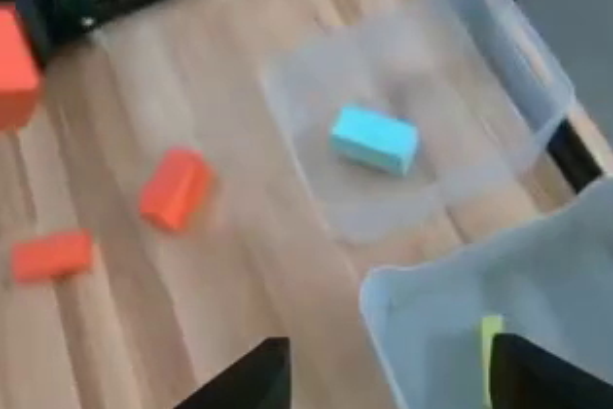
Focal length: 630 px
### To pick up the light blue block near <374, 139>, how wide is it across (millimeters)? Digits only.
42

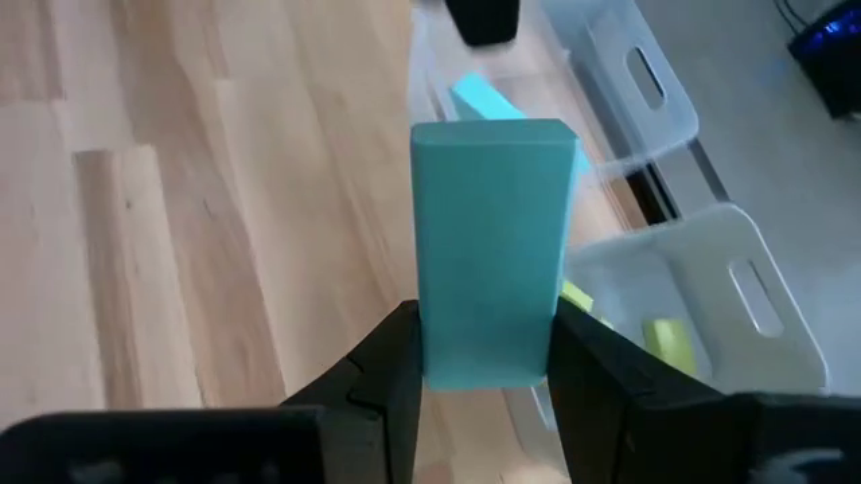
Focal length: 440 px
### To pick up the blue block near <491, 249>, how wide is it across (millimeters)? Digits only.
29

